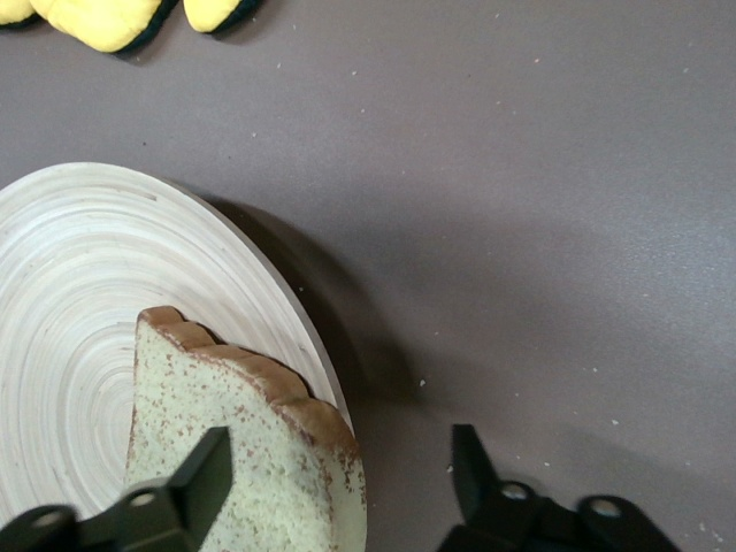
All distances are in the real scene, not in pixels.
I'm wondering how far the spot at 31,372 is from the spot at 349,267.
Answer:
The distance is about 21.9 cm.
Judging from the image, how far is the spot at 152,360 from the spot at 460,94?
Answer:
Best guess: 19.1 cm.
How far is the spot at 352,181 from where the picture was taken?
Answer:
Depth: 21.8 cm.
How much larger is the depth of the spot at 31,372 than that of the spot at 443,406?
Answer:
Roughly 6.9 cm farther from the camera.
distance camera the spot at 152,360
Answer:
The camera is 21.5 cm from the spot at 152,360.
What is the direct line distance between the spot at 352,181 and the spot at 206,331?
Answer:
The distance is about 10.4 cm.
